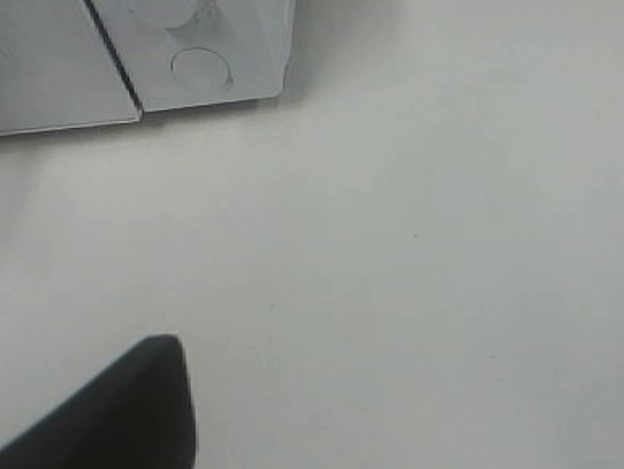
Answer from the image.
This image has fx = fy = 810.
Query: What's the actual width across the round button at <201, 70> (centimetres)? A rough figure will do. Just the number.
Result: 3
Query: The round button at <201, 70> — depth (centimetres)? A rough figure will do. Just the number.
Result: 49
